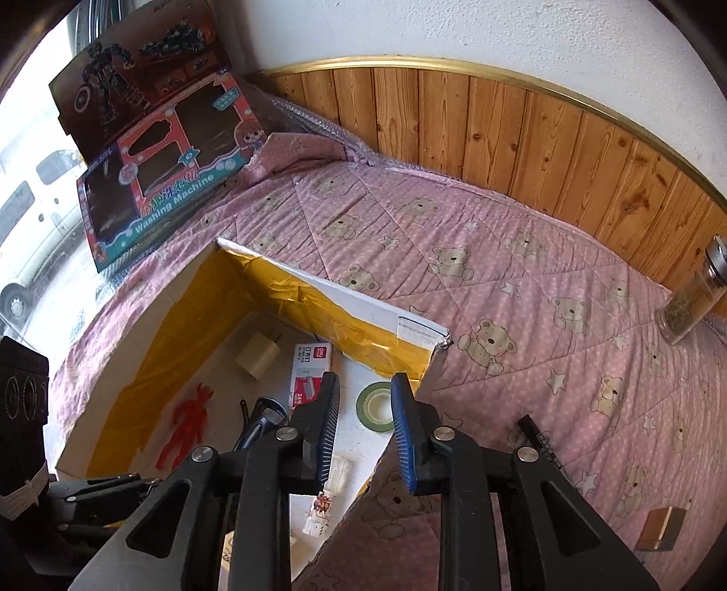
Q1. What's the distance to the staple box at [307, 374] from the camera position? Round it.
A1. I'd say 26 cm.

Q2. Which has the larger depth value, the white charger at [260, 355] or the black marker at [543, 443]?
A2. The white charger is the more distant one.

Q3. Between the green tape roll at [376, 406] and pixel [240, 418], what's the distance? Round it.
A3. Straight line: 14 cm.

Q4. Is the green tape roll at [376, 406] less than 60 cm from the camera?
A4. yes

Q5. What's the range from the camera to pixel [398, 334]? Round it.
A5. It's about 18 cm away.

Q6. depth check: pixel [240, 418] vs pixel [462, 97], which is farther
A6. Pixel [462, 97].

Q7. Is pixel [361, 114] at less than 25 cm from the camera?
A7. no

